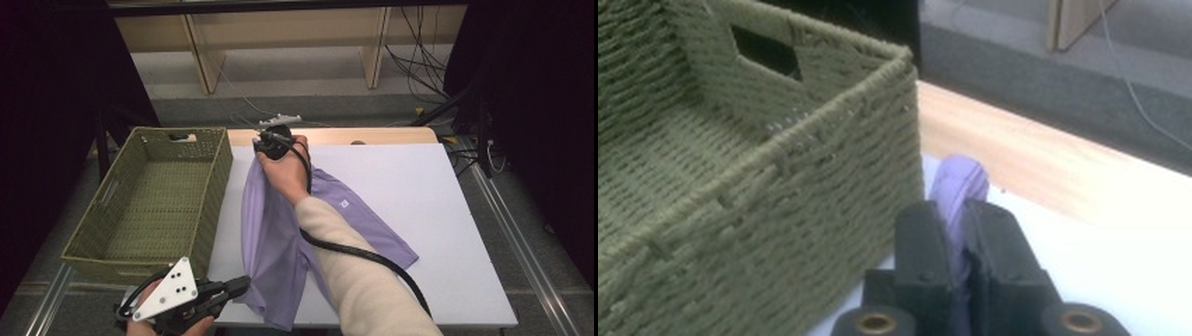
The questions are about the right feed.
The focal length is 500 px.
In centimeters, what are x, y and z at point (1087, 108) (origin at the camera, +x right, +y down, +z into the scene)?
(55.2, -16.7, 144.0)

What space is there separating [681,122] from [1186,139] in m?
1.28

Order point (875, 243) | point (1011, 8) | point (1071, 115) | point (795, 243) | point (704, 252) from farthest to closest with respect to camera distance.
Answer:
point (1011, 8) → point (1071, 115) → point (875, 243) → point (795, 243) → point (704, 252)

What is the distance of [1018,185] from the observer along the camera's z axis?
36.1 cm

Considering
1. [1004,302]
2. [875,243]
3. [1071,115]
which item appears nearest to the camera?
[1004,302]

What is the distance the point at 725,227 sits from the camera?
19.8 cm

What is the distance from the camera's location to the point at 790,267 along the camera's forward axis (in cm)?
23.7

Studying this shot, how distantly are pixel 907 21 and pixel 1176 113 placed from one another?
77.8 cm

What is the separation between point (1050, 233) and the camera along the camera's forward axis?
0.30 metres

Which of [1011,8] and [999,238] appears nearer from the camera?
[999,238]

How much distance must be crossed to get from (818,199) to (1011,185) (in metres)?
0.18

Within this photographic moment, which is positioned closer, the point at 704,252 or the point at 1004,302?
the point at 1004,302

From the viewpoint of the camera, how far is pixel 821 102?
0.32 metres

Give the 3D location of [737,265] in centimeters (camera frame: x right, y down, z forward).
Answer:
(-6.7, 4.2, 21.1)

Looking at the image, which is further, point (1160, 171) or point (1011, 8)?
point (1011, 8)

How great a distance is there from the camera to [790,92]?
344 millimetres

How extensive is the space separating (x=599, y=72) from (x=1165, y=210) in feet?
1.36

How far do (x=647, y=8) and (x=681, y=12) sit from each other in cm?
2.9

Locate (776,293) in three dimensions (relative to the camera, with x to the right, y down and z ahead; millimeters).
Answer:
(-56, 60, 236)

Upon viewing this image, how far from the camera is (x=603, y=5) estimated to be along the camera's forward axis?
36.7 cm

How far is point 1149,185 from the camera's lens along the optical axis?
1.132 ft

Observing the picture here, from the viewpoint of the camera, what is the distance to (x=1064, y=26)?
162.7 centimetres

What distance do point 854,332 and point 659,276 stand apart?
143 millimetres
